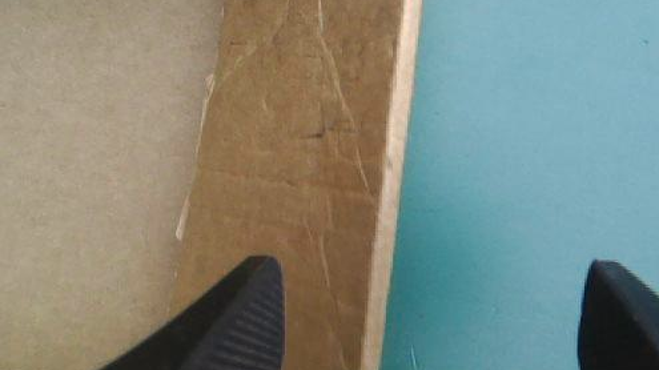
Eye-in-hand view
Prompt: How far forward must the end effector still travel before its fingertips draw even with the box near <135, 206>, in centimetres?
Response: 12.5 centimetres

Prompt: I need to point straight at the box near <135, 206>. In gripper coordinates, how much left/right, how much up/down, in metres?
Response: left by 0.113 metres, down by 0.043 metres

